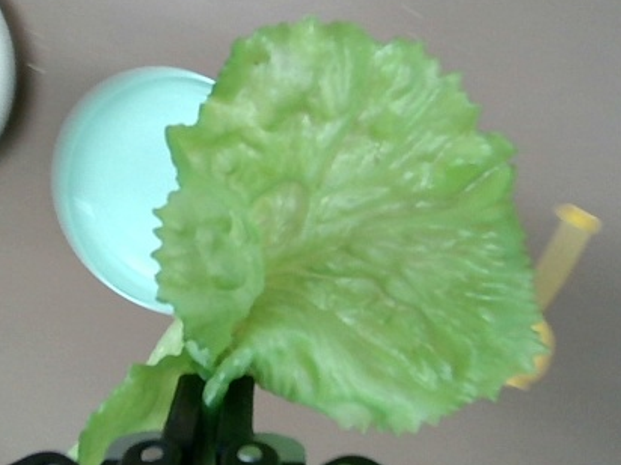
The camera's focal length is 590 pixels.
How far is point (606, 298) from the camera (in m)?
0.428
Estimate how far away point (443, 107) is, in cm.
15.5
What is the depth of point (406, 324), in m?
0.155
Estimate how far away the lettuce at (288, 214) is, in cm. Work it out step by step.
True size: about 10.2 cm
Endpoints: (267, 27), (311, 407)
Size in pixels = sqrt((311 - 267)^2 + (407 - 27)^2) = 383 px
Depth = focal length * true size / size in pixels = 590 * 10.2 / 383 = 15.7 cm
